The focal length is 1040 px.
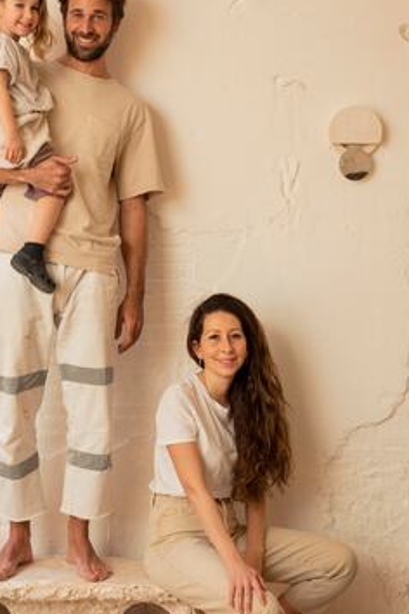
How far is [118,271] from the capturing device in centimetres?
313

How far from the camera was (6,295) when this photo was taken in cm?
286

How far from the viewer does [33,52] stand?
304 cm

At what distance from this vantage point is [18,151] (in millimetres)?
2791

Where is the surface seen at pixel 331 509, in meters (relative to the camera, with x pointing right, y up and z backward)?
(0.39, -0.62, -3.19)

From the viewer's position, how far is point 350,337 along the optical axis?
3.17m

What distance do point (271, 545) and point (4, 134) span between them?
1343 millimetres

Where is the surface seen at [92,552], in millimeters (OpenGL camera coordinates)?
(-318, -697, -2931)

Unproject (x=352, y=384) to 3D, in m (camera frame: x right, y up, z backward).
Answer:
(0.45, -0.23, -3.18)

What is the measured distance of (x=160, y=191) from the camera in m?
3.05

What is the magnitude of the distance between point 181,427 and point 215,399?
0.18 meters

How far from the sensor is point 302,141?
10.3 ft

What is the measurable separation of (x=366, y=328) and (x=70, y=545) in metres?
1.09

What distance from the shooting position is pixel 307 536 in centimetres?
291

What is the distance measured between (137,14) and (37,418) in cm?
126

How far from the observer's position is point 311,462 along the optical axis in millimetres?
3181

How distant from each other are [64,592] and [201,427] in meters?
0.58

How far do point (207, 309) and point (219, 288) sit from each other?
26 cm
